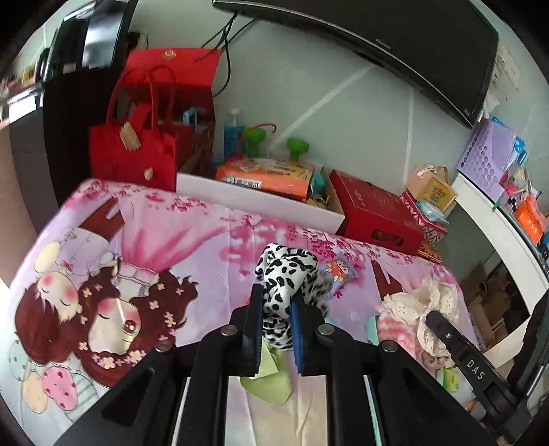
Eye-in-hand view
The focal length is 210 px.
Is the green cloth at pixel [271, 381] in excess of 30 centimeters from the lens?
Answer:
nope
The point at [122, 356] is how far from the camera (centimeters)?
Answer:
17.6 centimeters
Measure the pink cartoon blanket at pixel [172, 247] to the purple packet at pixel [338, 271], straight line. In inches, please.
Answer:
11.7 inches
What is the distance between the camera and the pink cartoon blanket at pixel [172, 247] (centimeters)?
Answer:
32.5 centimeters
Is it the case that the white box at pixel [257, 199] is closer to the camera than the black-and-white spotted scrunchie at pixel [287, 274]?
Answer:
nope
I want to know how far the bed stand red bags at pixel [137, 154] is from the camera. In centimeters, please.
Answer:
40.4 centimeters
